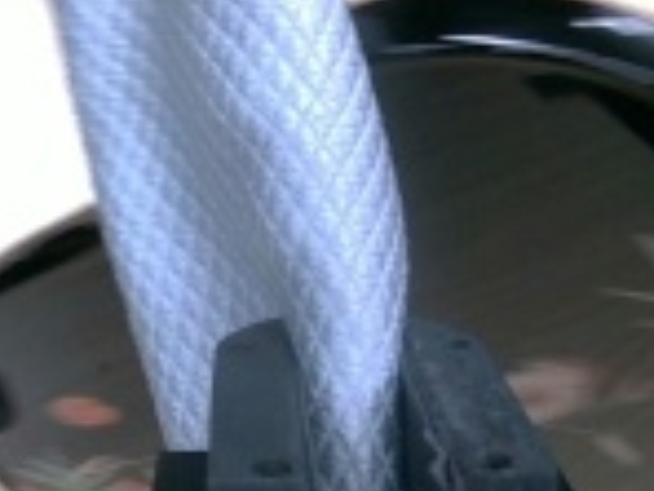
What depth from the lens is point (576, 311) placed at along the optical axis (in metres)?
0.161

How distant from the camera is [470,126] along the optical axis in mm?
133

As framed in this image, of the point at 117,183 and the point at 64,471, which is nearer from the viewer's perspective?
the point at 117,183

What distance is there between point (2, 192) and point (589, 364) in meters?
0.255

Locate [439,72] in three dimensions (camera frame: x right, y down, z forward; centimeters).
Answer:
(1.4, -2.2, 12.6)

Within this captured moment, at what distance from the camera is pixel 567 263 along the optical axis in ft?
0.500

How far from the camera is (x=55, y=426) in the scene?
0.726 ft

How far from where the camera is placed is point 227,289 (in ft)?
0.330

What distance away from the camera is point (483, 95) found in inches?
5.06

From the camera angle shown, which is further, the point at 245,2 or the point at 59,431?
the point at 59,431

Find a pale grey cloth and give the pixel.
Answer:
[249, 192]

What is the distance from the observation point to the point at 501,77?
0.125m

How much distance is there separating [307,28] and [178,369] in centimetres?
3.8

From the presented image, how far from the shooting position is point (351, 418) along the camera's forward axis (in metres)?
0.085

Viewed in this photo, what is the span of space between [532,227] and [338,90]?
6.0 cm

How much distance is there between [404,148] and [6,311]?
92 mm

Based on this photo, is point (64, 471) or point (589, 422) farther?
point (64, 471)

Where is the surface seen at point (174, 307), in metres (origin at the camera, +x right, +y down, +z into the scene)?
(-0.017, 0.007, 0.103)
